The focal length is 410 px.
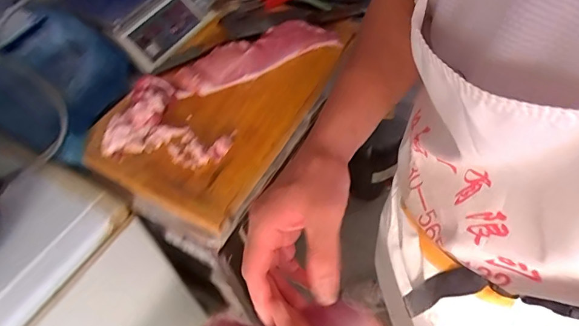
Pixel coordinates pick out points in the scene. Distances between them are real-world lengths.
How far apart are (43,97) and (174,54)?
314 millimetres

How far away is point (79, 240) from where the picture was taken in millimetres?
696

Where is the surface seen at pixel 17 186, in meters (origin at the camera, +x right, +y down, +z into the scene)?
(-0.496, 0.044, 0.746)

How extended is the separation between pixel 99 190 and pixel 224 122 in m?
0.265

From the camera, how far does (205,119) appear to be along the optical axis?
83.1cm

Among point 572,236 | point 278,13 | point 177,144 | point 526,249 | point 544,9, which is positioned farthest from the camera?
point 278,13

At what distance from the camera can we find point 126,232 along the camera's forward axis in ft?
2.491

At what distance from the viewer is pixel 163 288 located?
3.351 ft

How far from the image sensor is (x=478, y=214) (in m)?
0.347

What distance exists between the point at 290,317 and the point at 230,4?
3.142 feet

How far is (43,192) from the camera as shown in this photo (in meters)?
0.759

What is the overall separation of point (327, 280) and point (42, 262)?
1.797ft

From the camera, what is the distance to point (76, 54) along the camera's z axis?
2.851 ft

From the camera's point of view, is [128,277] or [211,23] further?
[211,23]

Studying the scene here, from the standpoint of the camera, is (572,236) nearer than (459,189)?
Yes

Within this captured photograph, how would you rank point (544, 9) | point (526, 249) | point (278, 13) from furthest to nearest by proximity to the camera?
point (278, 13) > point (526, 249) > point (544, 9)

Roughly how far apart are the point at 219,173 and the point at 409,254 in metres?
0.357

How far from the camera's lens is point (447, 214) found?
0.384 meters

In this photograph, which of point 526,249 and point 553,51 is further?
point 526,249

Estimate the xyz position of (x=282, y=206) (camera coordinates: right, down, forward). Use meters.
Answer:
(-0.006, 0.036, 0.344)

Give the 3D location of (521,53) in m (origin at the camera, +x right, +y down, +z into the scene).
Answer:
(0.132, -0.062, 0.231)

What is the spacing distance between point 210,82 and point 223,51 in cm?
7.3

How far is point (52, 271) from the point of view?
66.4 centimetres
